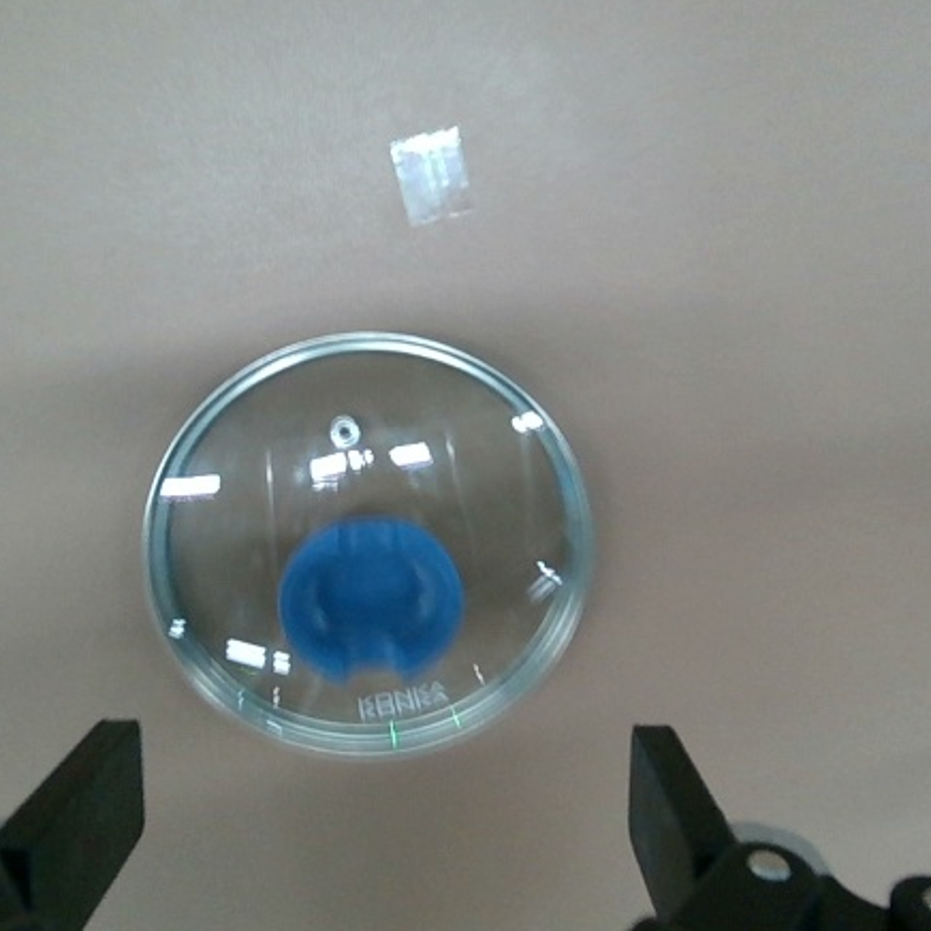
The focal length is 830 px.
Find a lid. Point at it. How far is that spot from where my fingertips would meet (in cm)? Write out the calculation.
Where the fingertips would meet: pixel (390, 740), depth: about 16.4 cm
Lid: pixel (366, 541), depth: about 26.7 cm
Forward = object depth - fingertip depth = 26.7 - 16.4 = 10.3 cm
Right of the fingertips: about -1.4 cm
Down from the fingertips: about -2.6 cm
Straight-line distance = sqrt(forward^2 + right^2 + down^2) = sqrt(10.3^2 + (-1.4)^2 + (-2.6)^2) = 10.7 cm
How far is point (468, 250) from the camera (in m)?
0.306
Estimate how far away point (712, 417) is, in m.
0.329
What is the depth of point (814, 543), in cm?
34.6
